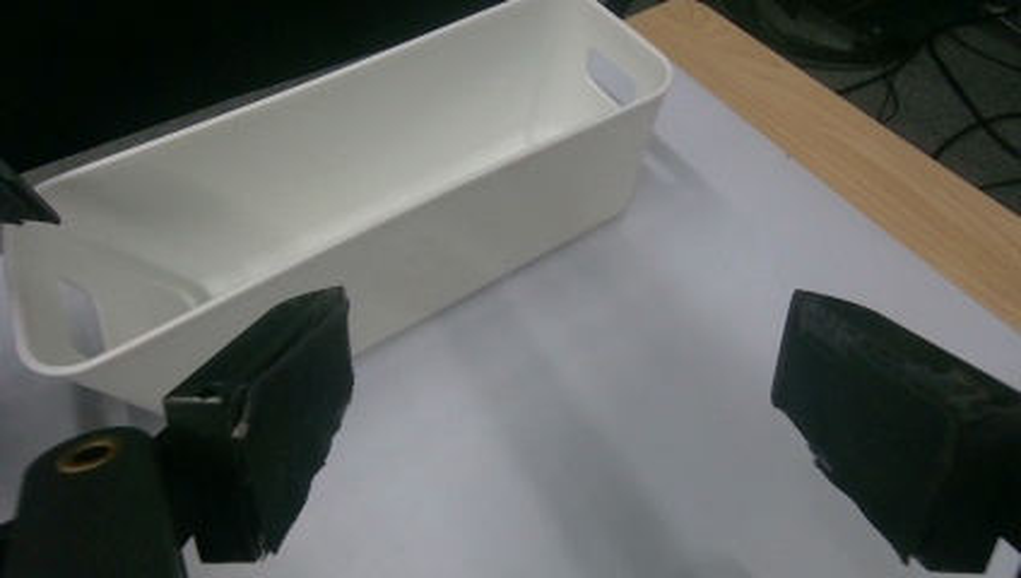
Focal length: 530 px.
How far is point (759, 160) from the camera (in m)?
0.334
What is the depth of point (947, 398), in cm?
6.2
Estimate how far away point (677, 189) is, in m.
0.324
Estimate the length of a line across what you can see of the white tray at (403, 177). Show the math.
Real size ~ 12.4 cm
Edge pixels: (296, 87), (392, 334)
Size in pixels = sqrt((392 - 296)**2 + (334 - 87)**2) = 265 px
